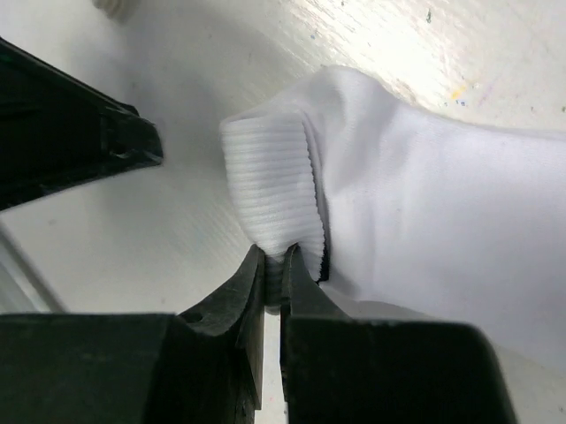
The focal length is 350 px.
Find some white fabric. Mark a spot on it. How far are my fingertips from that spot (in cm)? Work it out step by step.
Where the fingertips would meet: at (277, 253), depth ~ 14.9 cm
White fabric: at (447, 209), depth ~ 13.8 cm
Ahead = object depth - fingertip depth = 13.8 - 14.9 = -1.1 cm
Right of the fingertips ~ 6.8 cm
Down from the fingertips ~ -1.9 cm
Straight-line distance = sqrt(ahead**2 + right**2 + down**2) = sqrt((-1.1)**2 + 6.8**2 + (-1.9)**2) = 7.1 cm
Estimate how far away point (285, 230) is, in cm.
13.7
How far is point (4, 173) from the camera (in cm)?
9.1
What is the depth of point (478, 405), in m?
0.029
